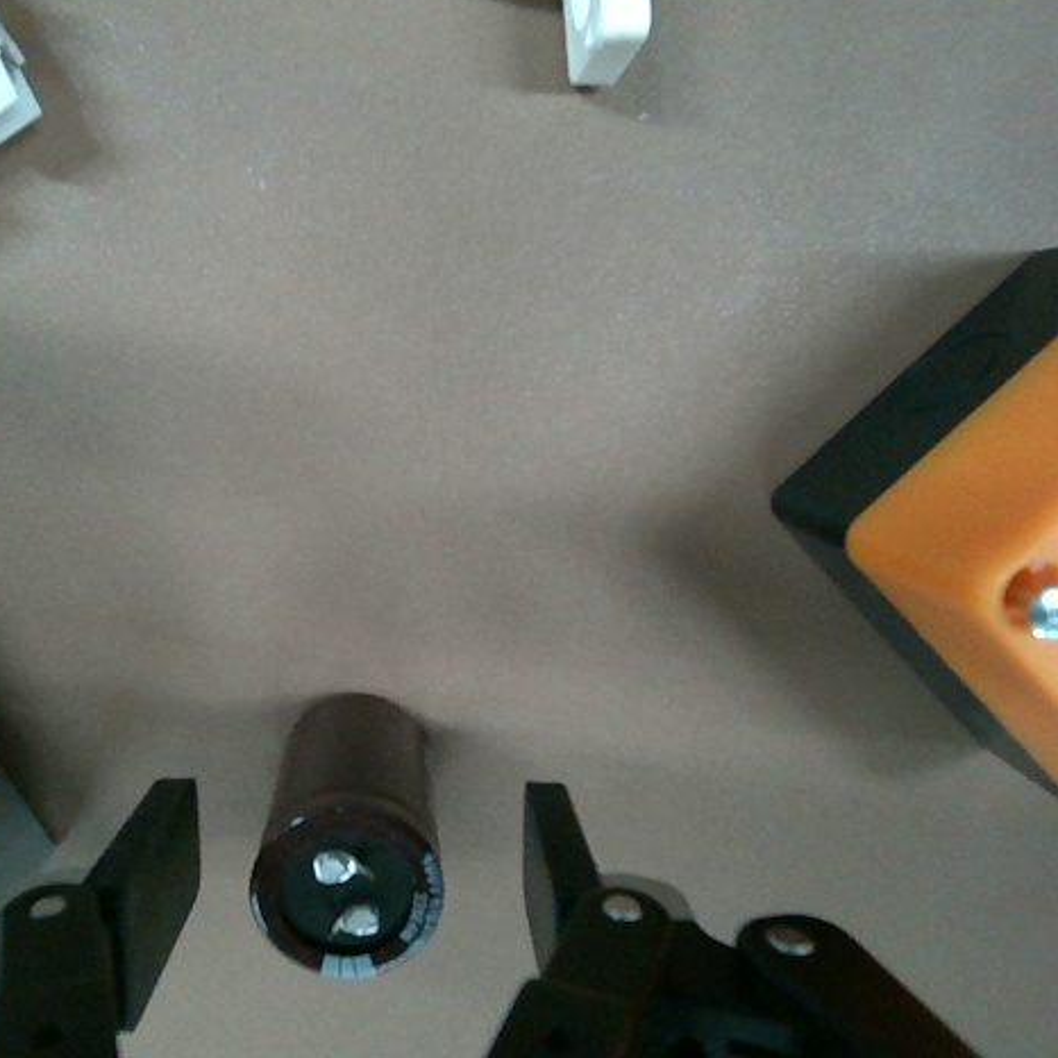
**Is the breadth of the capacitor seen at [348, 843] smaller than 3 in? Answer yes or no.**
Yes

**From the camera, how far is the capacitor seen at [348, 843] in inches? Digits only.**
5.3

**I need the length of the capacitor seen at [348, 843]. (in inches) Digits only.**
2.0

